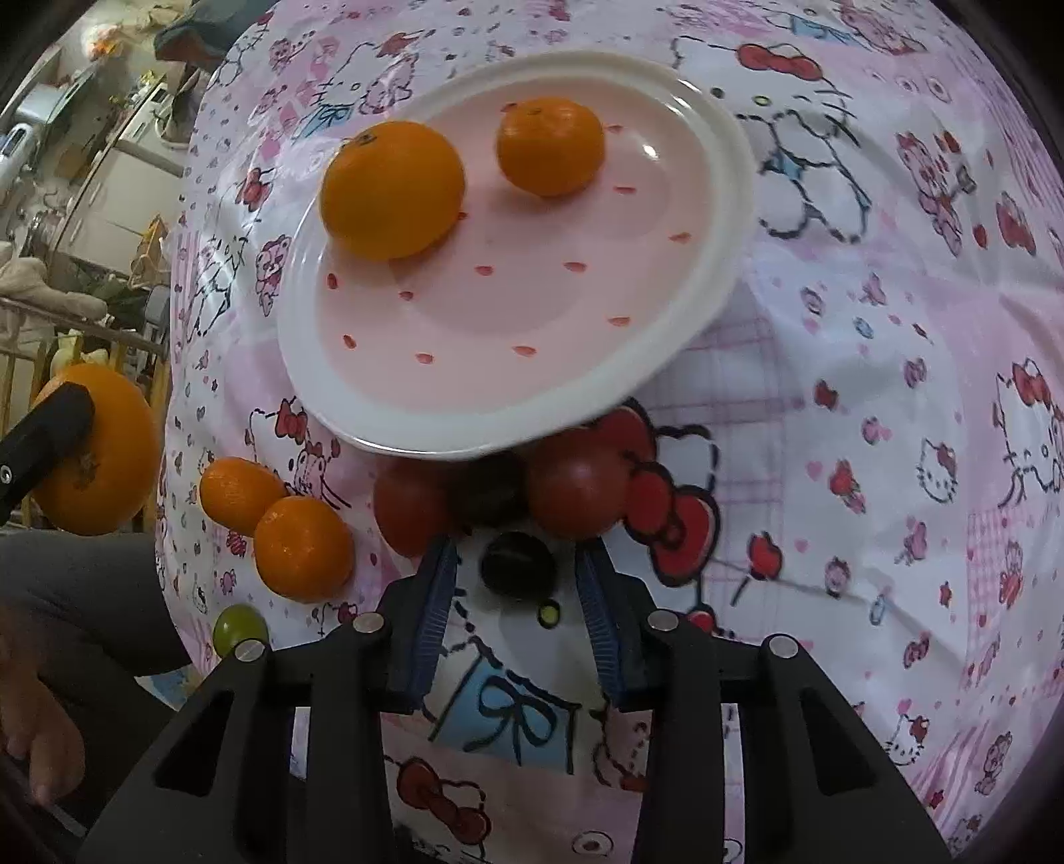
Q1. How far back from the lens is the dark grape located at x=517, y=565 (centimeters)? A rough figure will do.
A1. 12 cm

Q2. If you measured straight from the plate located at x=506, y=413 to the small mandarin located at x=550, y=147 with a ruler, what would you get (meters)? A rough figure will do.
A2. 0.10 m

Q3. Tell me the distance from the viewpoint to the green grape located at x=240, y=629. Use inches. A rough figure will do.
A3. 6 in

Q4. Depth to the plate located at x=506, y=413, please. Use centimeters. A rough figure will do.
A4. 11 cm

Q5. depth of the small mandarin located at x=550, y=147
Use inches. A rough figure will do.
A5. 5 in

